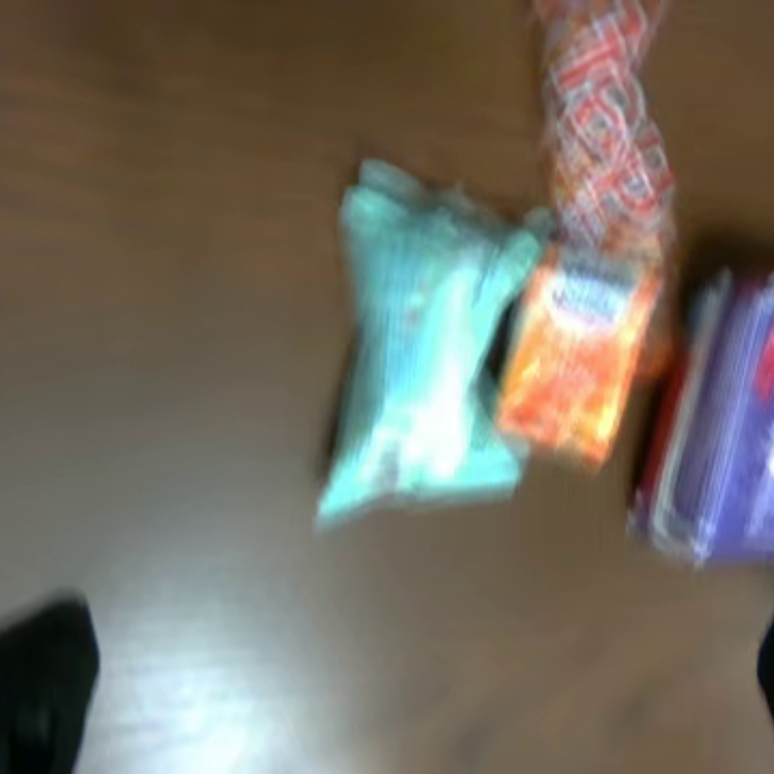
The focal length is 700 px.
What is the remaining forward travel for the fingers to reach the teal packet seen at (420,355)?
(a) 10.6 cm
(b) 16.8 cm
(b)
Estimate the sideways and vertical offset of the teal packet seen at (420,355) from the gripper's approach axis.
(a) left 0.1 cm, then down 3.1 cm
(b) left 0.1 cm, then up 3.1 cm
(a)
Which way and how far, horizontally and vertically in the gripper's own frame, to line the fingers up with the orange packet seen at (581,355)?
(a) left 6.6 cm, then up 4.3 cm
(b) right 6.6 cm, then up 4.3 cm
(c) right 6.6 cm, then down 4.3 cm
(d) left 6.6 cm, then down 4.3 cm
(c)
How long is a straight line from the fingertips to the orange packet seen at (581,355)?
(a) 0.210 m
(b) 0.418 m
(a)
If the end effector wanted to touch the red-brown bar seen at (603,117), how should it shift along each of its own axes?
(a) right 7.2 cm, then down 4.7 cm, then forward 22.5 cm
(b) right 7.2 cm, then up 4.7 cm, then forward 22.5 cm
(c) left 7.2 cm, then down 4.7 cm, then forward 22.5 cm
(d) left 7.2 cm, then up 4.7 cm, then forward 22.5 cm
(b)
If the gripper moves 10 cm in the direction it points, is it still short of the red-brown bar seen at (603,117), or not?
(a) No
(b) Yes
(b)
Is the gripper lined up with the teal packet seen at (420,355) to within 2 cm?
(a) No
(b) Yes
(a)
